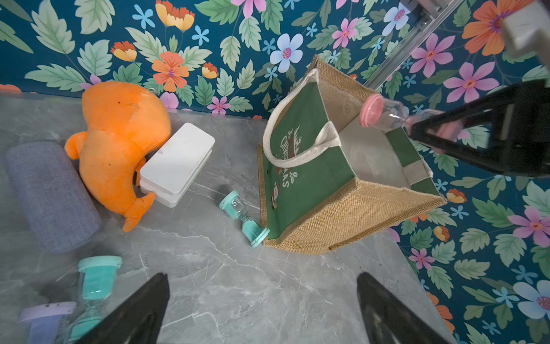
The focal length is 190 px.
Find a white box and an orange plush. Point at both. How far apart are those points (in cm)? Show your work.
White box: at (177, 163), depth ≈ 32.4 cm
Orange plush: at (119, 142), depth ≈ 28.4 cm
Gap in the image plane ≈ 7.2 cm
Depth gap = 32.4 - 28.4 = 4.0 cm
Straight-line distance = sqrt(gap in the image plane^2 + depth gap^2) = sqrt(7.2^2 + 4.0^2) = 8.2 cm
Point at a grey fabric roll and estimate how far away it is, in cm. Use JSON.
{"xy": [50, 193], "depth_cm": 24.0}
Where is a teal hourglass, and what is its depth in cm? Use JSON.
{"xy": [243, 218], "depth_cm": 36.6}
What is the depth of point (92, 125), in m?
0.283
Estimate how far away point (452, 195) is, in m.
0.519
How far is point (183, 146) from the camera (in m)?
0.344
